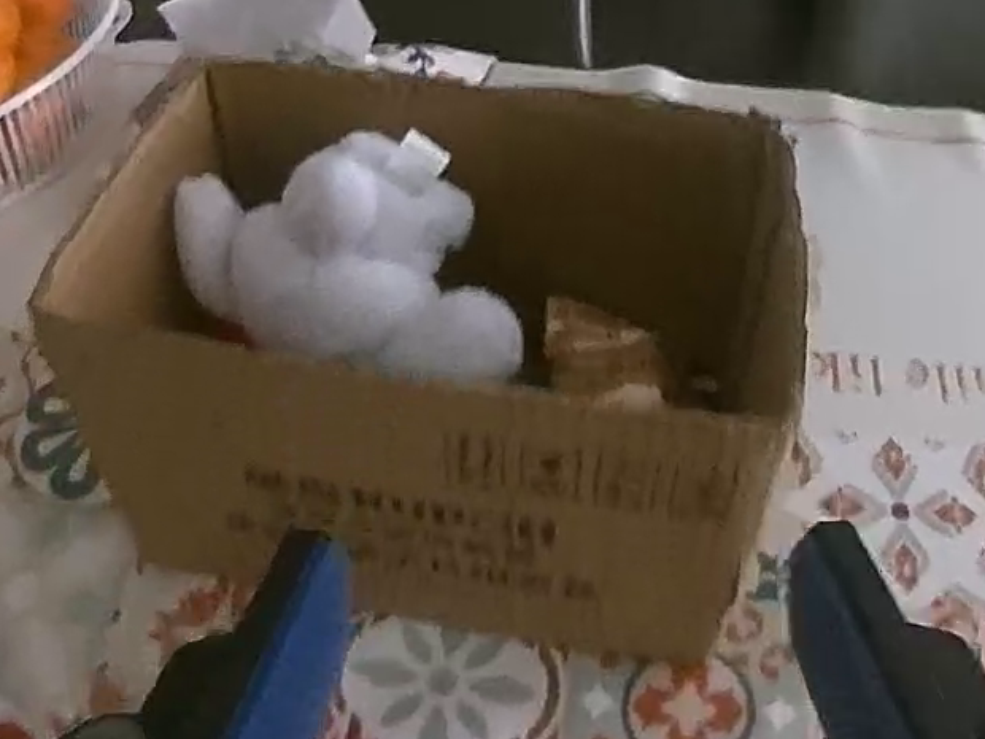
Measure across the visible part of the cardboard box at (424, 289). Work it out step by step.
True size ~ 20.1 cm
Endpoints: (375, 611), (456, 83)
Size in pixels = sqrt((456 - 375)**2 + (611 - 83)**2) = 534 px
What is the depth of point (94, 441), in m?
0.310
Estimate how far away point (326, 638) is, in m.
0.108
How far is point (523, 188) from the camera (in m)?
0.386
